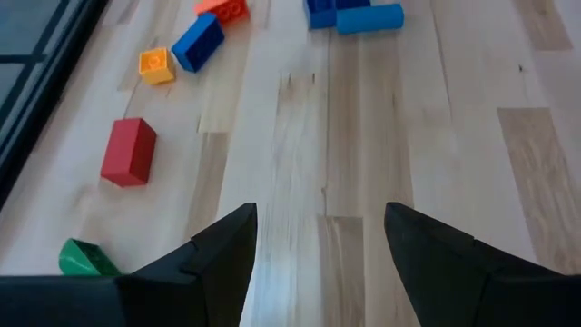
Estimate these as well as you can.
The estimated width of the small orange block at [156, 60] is 4 cm.
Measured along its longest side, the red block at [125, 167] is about 7 cm.
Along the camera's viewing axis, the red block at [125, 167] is 27 cm out.
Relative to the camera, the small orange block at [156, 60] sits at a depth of 34 cm.
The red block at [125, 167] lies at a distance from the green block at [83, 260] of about 8 cm.
